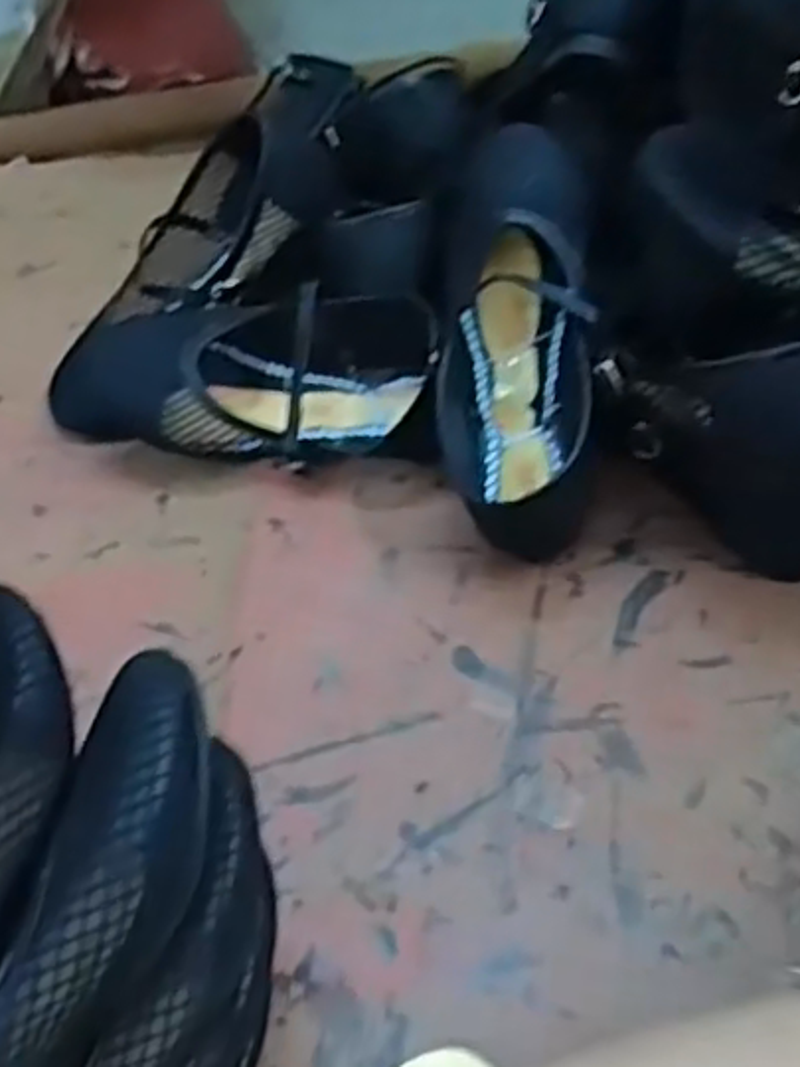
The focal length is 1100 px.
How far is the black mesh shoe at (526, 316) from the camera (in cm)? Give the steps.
Opposite edges: (518, 124), (512, 555)
Actual span across the view ≈ 23.4 cm
Apparent span = √((518 − 512)² + (555 − 124)²) = 431 px
Distance = focal length × actual span ÷ apparent span = 1100 × 23.4 ÷ 431 = 59.7 cm
